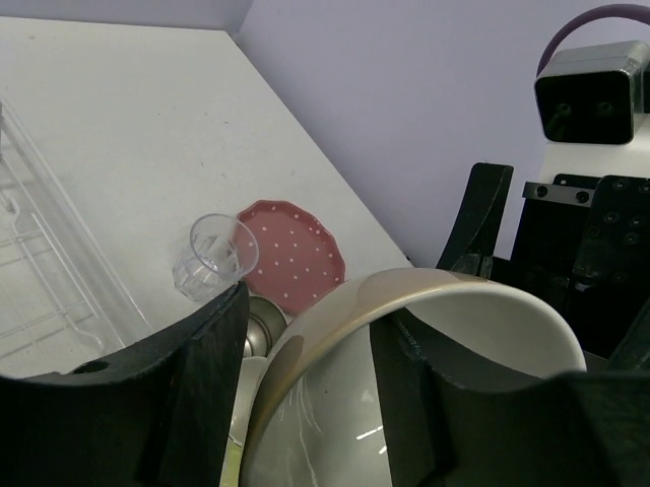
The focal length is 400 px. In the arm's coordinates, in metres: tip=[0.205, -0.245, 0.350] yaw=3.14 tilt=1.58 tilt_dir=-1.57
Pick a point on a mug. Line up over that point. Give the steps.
Mug: pixel (315, 426)
Going straight down, the gripper lands at: (106, 457)
Offset right in the image ~ 0.033 m
Offset up in the image ~ -0.033 m (as if seen from straight overhead; perspective puts the point's pixel above the landing spot)
Image right, in the arm's axes = (cos(yaw), sin(yaw)) = (cos(3.14), sin(3.14)) = (-1.000, 0.002)
Image up, in the arm's axes = (-sin(yaw), cos(yaw)) = (-0.002, -1.000)
Move = offset right * image right + offset up * image up = 0.033 * (-1.000, 0.002) + (-0.033) * (-0.002, -1.000) = (-0.033, 0.033) m
New position = tip + move = (0.205, -0.245) + (-0.033, 0.033) = (0.172, -0.212) m
Length of the move = sqrt((-0.033)**2 + 0.033**2) = 0.047 m
Already lined up (within 0.02 m)? 0.047 >= 0.02, so no
